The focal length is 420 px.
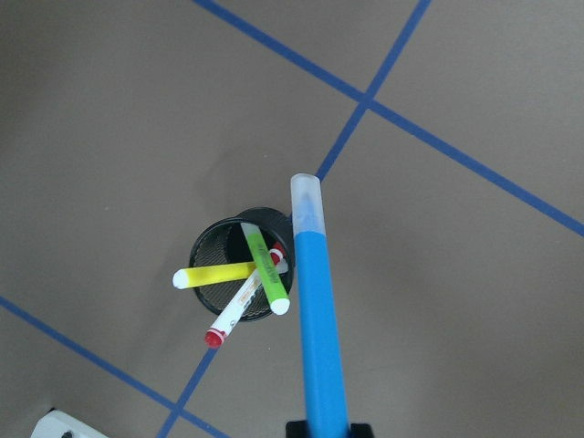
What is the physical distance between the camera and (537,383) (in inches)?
17.16

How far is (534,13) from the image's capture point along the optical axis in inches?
15.18

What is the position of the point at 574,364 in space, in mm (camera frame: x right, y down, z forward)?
(289, 151, 429)

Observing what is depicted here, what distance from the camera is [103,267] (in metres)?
0.47

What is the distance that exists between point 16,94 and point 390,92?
39.6 cm

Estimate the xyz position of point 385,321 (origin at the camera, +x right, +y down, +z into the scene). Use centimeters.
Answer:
(9.8, 11.0, 44.4)

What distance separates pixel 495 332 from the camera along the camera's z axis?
0.43 m

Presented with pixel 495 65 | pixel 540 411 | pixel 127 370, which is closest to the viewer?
pixel 495 65

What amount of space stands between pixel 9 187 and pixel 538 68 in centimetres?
56.2

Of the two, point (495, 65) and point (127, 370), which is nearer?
point (495, 65)

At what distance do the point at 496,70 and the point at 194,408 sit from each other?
1.571 feet

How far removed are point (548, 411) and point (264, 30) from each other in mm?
489

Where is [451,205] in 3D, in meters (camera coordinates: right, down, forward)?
(0.158, -0.012, 0.420)

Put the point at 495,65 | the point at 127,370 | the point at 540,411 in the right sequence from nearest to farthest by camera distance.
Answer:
the point at 495,65
the point at 540,411
the point at 127,370

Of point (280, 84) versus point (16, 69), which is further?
point (16, 69)

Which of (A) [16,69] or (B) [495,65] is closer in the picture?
(B) [495,65]

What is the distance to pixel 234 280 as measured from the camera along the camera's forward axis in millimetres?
396

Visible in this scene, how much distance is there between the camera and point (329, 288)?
0.18 metres

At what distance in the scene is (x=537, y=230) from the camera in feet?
1.36

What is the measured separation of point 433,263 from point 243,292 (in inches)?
7.94

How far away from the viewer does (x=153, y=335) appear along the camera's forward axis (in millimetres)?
476

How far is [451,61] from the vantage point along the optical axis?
40.0cm

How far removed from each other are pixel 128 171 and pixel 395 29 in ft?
1.01
